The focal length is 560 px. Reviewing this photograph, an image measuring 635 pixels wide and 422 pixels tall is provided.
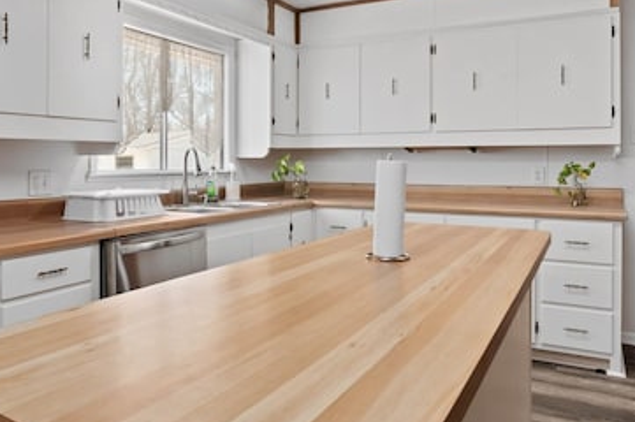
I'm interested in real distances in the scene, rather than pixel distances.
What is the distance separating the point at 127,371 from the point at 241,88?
11.9ft

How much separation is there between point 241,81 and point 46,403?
3751 mm

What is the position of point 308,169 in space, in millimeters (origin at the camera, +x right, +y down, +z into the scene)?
(-76, -361, 4752)

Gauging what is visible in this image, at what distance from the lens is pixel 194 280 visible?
1.33 meters

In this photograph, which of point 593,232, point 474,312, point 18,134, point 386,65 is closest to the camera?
point 474,312

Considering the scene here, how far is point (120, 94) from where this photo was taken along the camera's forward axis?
279cm

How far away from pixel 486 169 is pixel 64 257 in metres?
2.95

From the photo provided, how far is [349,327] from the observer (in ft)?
3.20

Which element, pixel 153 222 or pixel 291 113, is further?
pixel 291 113

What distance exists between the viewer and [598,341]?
329 centimetres

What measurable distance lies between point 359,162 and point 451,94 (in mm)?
1006

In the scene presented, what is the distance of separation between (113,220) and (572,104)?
9.18 feet

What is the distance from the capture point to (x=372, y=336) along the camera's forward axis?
3.06 feet

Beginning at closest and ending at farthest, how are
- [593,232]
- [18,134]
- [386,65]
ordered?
[18,134]
[593,232]
[386,65]

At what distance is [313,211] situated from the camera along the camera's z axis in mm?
4032

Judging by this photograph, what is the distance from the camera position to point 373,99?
4131 millimetres

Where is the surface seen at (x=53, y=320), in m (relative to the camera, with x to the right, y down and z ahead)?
(-0.46, 0.19, 0.99)

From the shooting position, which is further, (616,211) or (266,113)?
(266,113)

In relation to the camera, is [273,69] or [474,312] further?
[273,69]

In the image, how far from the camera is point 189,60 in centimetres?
374

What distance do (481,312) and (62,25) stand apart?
2239 mm

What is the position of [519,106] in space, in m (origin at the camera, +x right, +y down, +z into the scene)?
(1.32, -0.69, 3.65)

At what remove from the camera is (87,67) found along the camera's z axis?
259 centimetres
